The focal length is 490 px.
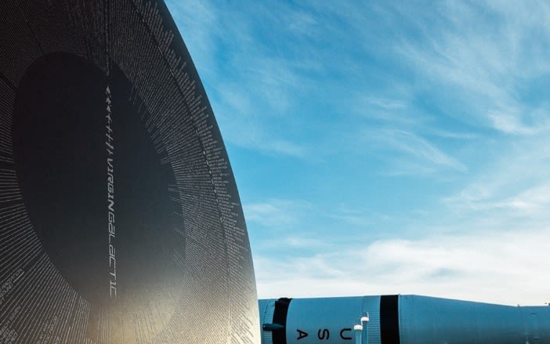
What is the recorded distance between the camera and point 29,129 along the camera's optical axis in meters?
1.47

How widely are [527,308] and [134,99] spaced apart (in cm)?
2488

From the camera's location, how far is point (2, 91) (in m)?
1.41

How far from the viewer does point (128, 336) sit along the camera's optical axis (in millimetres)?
1543

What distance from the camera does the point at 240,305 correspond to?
7.91 feet

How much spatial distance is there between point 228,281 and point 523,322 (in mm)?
23779

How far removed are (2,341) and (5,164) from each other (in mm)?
466

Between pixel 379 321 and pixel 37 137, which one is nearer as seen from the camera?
pixel 37 137

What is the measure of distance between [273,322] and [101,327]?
78.6ft

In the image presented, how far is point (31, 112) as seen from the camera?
149 centimetres

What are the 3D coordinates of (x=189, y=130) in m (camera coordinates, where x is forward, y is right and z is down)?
(2.55, -0.42, -0.19)

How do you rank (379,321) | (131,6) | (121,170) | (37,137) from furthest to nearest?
(379,321), (131,6), (121,170), (37,137)

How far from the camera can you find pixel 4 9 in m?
1.49

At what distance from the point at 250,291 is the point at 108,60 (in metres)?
1.38

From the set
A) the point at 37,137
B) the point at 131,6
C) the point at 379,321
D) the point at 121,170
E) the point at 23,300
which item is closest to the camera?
the point at 23,300

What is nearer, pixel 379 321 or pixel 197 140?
pixel 197 140

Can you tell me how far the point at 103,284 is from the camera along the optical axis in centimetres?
151

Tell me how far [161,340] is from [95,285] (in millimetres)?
358

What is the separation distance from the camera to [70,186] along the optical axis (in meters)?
1.54

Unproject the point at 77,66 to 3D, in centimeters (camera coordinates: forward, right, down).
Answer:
(175, -66, -34)

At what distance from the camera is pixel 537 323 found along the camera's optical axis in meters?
21.9

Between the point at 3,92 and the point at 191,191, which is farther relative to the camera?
the point at 191,191

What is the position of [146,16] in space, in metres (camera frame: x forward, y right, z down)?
(2.42, -0.59, -0.69)
